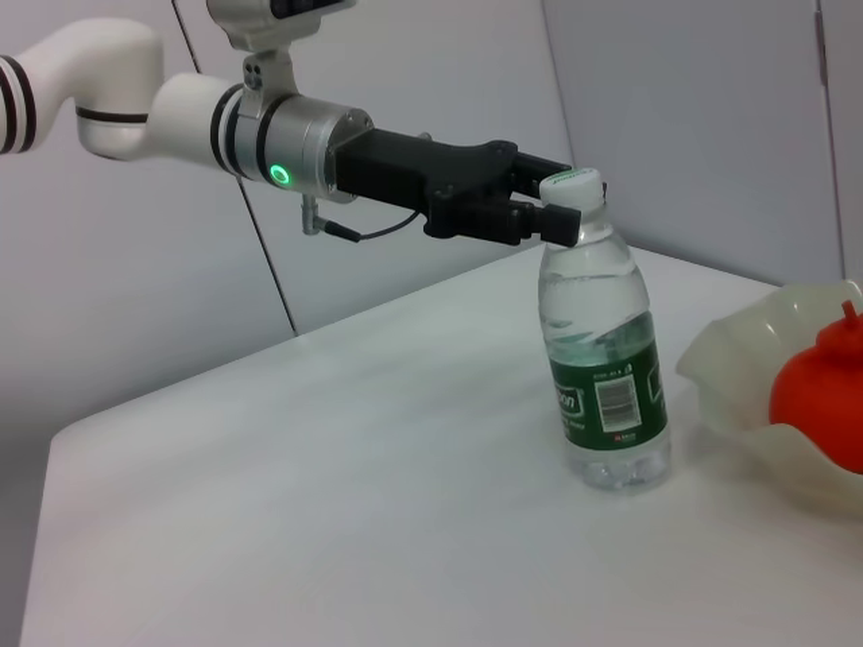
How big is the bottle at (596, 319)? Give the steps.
Real size: about 17.9 cm
Edge pixels: (569, 169), (626, 485)
Size in the image = sqrt((626 - 569)^2 + (485 - 169)^2) = 321 px
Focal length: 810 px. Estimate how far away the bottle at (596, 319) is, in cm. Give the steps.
Distance = focal length * real size / size in the image = 810 * 17.9 / 321 = 45.2 cm
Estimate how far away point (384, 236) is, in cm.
90.1
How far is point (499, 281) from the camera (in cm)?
86.9
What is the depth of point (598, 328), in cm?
42.7
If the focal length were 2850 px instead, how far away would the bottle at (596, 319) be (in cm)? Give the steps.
Distance = focal length * real size / size in the image = 2850 * 17.9 / 321 = 158.9 cm
